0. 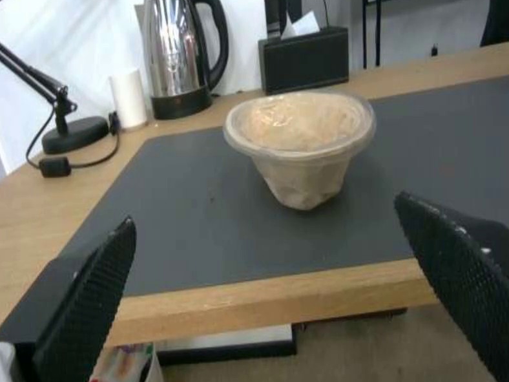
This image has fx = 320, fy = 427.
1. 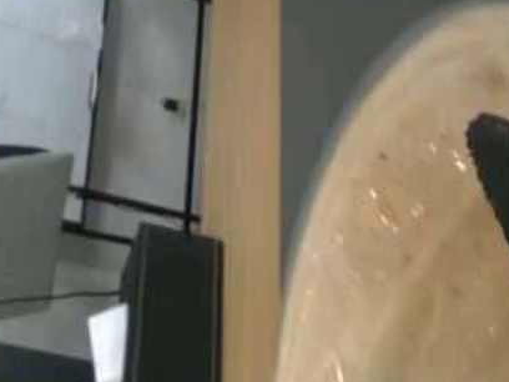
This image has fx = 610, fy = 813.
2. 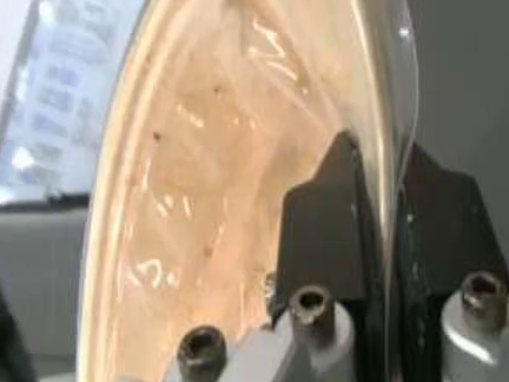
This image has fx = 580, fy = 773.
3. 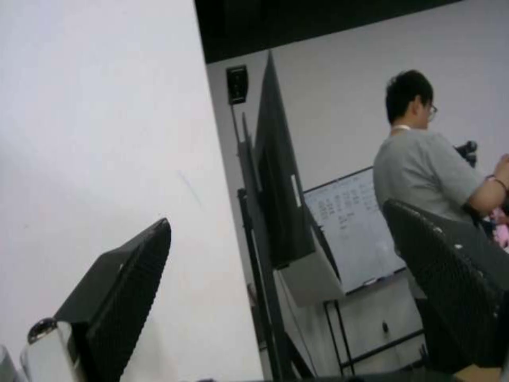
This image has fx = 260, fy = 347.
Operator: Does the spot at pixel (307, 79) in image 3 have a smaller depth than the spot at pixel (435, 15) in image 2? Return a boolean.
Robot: False
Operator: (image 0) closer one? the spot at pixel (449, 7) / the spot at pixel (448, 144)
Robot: The spot at pixel (448, 144)
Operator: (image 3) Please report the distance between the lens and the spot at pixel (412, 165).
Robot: 119.5 cm
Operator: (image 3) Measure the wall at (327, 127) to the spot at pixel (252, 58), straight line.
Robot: 123.3 cm
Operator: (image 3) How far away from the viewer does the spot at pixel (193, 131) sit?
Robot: 90.6 cm
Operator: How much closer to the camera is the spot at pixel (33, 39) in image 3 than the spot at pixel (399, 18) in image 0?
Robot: 176.0 cm
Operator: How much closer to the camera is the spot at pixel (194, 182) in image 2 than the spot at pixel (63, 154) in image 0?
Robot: 46.6 cm
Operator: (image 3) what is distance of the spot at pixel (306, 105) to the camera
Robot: 343.7 cm
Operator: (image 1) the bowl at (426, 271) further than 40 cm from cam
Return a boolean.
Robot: False
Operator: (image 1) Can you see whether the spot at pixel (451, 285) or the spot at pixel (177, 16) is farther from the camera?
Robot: The spot at pixel (177, 16)
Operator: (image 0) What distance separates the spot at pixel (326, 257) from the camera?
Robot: 26.3 cm
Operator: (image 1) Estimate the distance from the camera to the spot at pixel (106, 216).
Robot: 302.7 cm
